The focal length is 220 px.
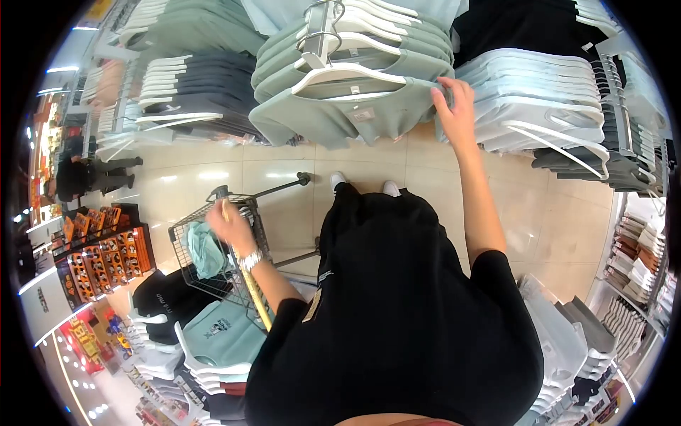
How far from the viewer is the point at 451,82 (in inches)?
11.39

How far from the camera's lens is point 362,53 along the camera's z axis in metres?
0.34

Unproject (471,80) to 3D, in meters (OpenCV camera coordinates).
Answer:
(0.284, -0.328, 0.368)

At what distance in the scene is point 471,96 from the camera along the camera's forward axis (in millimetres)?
299

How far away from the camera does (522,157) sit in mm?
1082

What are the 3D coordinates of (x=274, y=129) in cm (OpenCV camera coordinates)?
(-20.0, -24.7, 52.6)

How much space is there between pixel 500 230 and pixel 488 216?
40mm

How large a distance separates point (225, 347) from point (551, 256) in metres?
2.48

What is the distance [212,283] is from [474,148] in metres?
1.30

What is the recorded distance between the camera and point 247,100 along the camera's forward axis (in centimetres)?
49.0

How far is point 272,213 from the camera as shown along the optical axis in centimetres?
161.3

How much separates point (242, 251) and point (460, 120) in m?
0.50

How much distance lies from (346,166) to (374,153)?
0.20m

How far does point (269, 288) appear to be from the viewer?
433 millimetres

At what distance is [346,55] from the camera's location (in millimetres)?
336

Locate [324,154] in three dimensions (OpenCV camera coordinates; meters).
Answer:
(-0.158, -0.449, 1.395)

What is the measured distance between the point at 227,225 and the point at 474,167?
500 mm

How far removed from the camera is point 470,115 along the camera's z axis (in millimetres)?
305
